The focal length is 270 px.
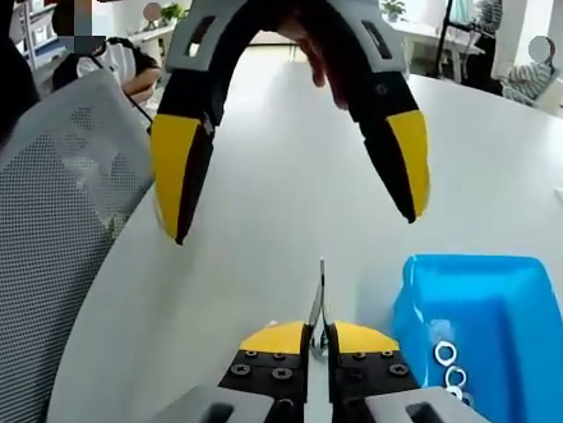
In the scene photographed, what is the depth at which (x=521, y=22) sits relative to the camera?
1.917 metres

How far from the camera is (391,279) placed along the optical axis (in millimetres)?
197

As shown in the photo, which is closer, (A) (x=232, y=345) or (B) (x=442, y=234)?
(A) (x=232, y=345)

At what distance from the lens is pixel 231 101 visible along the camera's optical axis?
462mm

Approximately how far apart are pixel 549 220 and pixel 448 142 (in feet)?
0.639

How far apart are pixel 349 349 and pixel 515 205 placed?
1.026ft

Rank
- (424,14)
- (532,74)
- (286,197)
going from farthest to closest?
(424,14) > (532,74) > (286,197)

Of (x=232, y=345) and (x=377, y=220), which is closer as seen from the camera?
(x=232, y=345)

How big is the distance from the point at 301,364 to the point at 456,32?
2245 millimetres

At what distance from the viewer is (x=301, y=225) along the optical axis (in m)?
0.244

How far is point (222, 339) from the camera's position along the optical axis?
0.173 meters

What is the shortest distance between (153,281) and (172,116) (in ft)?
0.527

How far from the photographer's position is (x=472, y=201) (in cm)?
25.2

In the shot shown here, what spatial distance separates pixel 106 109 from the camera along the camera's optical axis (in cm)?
25.6

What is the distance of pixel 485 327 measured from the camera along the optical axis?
0.494 ft

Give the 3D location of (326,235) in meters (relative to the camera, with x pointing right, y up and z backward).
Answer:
(0.039, -0.021, -0.235)

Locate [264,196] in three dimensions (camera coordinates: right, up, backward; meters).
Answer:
(-0.017, 0.015, -0.274)
